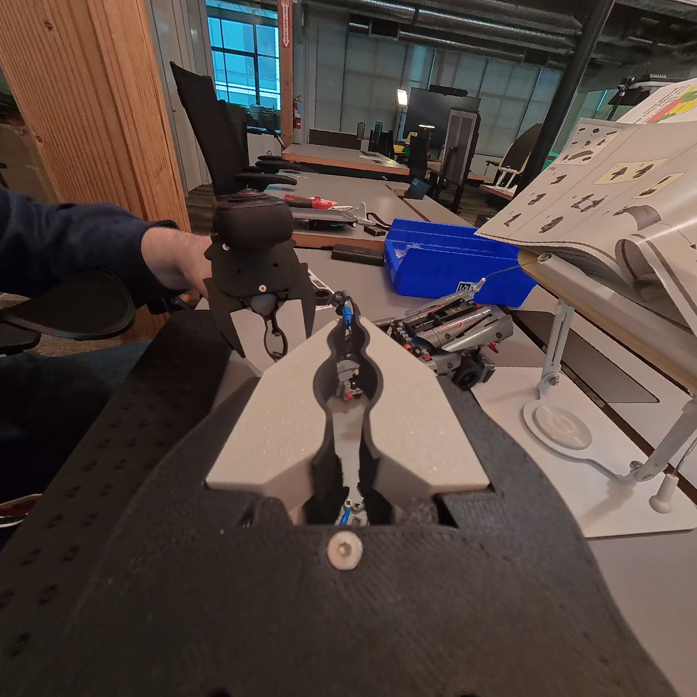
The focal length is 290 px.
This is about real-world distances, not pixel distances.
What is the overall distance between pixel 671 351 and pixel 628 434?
0.748 ft

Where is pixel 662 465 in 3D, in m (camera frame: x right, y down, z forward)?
(0.291, 0.108, 0.271)

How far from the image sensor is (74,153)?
52.3 cm

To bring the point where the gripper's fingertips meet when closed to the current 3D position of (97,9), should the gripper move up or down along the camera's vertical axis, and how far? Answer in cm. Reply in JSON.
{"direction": "up", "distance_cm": 48.5}

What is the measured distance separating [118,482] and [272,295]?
0.644 feet

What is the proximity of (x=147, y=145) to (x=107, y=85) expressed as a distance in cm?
9.0

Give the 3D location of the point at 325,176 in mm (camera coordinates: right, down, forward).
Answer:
(-130, -956, 1626)

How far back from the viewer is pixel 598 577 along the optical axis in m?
0.050

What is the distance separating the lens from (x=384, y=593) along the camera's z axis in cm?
4.5

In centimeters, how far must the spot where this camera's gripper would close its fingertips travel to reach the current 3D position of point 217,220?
9.9

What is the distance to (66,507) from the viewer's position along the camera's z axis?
0.711ft

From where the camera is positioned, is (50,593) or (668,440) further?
(668,440)

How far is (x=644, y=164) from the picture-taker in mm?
307

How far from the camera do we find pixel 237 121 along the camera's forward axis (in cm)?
496.8

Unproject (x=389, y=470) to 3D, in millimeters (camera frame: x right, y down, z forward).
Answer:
(10, 29, 68)

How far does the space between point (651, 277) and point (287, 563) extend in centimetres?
30.9

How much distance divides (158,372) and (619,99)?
2.594m

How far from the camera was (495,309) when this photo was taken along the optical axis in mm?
605

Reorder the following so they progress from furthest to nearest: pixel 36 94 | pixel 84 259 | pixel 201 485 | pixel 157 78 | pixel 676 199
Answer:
pixel 157 78 > pixel 36 94 > pixel 84 259 > pixel 676 199 > pixel 201 485

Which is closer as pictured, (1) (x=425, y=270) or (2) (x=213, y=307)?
(2) (x=213, y=307)

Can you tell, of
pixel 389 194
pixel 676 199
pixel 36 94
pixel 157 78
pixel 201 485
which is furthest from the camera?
pixel 389 194

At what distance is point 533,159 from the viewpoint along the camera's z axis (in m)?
0.919

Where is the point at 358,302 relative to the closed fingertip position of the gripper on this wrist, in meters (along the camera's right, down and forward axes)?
(0.018, -0.073, 0.407)

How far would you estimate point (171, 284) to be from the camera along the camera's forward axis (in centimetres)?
35.3

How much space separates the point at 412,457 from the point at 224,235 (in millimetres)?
161

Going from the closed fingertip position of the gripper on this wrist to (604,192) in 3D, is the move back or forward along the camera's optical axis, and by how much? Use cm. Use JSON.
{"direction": "forward", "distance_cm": 16.4}
